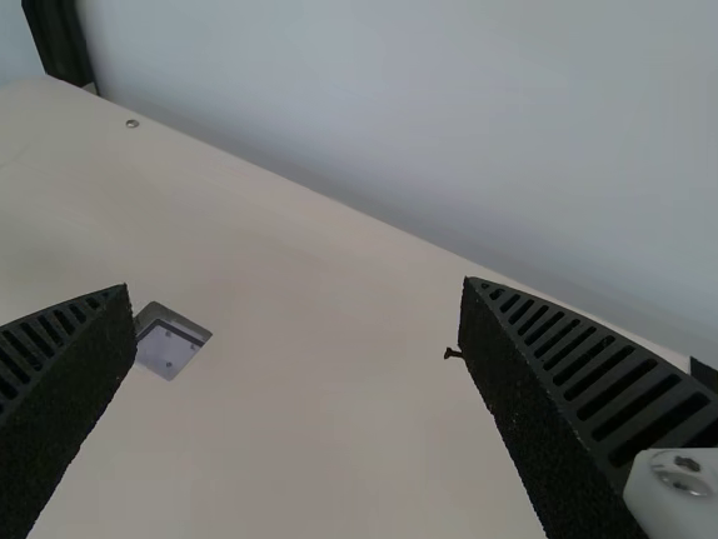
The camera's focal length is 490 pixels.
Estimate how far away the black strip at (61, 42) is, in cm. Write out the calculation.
True span ≈ 5.4 cm
Opposite edges: (38, 49), (84, 37)
Apparent span = √((84 − 38)² + (49 − 37)²) = 48 px
Distance from the camera = focal length × true span ÷ apparent span = 490 × 5.4 ÷ 48 = 55.1 cm
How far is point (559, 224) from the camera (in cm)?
44.2
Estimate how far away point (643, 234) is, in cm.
41.3
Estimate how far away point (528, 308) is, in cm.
10.4
